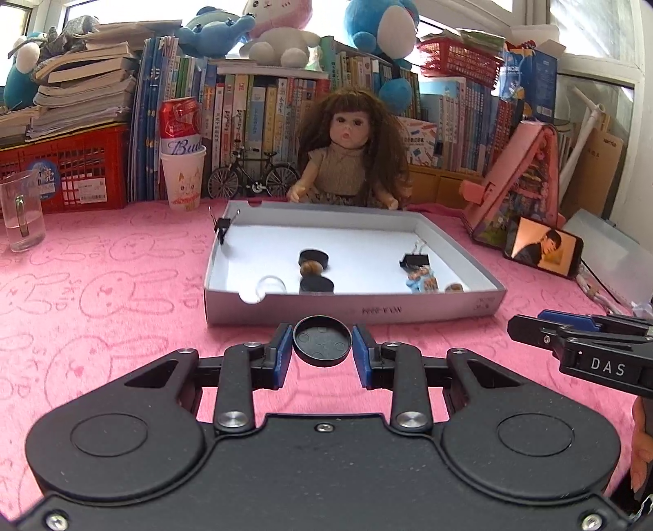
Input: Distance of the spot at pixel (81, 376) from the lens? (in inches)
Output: 6.2 inches
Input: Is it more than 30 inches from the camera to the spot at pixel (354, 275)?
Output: no
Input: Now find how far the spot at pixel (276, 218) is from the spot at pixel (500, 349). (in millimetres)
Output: 338 millimetres
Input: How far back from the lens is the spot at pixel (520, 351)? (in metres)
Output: 0.251 metres
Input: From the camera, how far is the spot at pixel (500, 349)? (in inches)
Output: 10.0 inches
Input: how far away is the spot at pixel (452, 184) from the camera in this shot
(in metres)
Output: 0.635 metres
